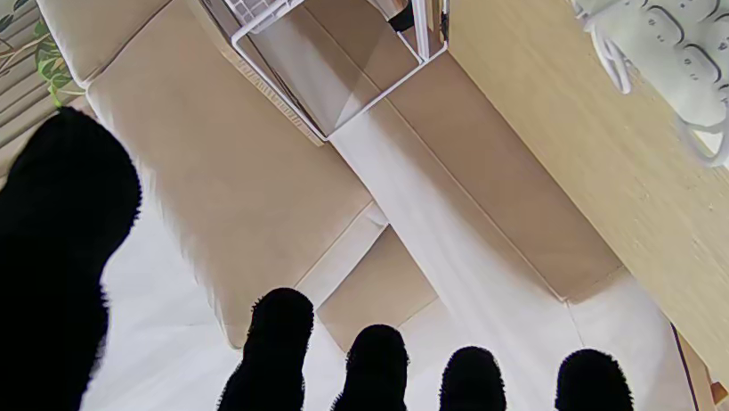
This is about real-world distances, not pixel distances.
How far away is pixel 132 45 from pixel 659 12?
558mm

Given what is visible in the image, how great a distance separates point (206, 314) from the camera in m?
0.573

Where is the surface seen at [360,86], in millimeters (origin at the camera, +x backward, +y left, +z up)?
(-531, 7, 127)

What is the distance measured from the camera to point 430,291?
0.532 m

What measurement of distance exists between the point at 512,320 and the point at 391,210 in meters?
0.167

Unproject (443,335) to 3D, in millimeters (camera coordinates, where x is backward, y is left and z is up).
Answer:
(-525, -81, -138)

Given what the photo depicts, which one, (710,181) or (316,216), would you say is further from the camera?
(316,216)

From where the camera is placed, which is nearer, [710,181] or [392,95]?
[710,181]

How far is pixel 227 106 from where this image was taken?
565 mm

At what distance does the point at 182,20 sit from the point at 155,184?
0.209m

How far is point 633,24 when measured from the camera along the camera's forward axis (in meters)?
0.230

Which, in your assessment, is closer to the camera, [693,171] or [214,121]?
[693,171]

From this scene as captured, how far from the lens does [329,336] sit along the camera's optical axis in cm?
53.3

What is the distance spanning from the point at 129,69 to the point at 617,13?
0.528 metres

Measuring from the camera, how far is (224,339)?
1.844ft

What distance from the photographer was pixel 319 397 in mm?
527

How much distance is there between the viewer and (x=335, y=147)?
0.532m

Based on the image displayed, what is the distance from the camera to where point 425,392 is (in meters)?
0.522

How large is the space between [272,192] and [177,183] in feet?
0.375

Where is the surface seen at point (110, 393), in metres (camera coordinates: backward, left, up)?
(-0.548, 0.308, -0.228)

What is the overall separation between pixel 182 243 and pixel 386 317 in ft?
0.811
